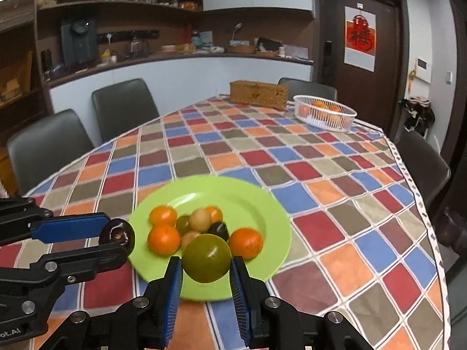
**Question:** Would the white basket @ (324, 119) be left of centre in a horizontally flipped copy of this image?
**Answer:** yes

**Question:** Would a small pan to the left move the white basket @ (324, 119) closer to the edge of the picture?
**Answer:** yes

